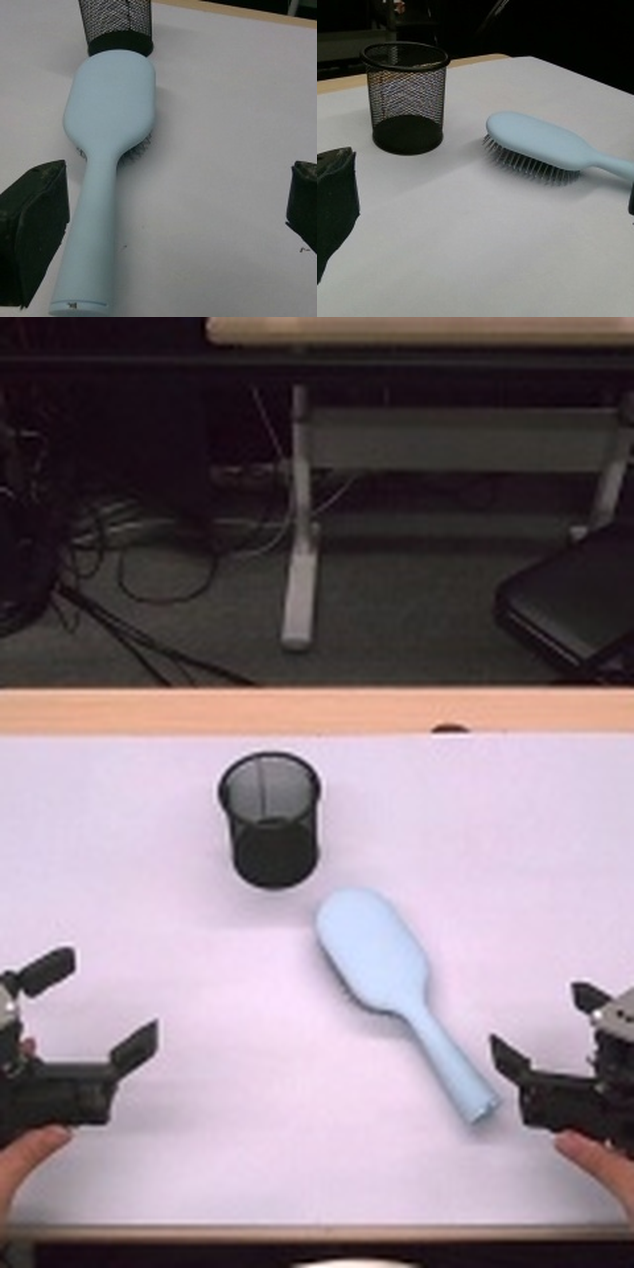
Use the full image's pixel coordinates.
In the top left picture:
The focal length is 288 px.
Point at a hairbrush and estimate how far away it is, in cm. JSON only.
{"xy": [105, 132], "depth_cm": 20.0}
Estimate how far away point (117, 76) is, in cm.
23.6
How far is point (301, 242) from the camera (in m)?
0.176
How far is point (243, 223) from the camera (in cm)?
18.7
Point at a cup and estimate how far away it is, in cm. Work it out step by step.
Pixel: (114, 21)
Edge pixels: (85, 28), (151, 28)
Apparent span = 151 − 85 = 66 px
Physical span ≈ 7.4 cm
Depth = focal length × physical span / apparent span = 288 × 7.4 / 66 = 32.3 cm
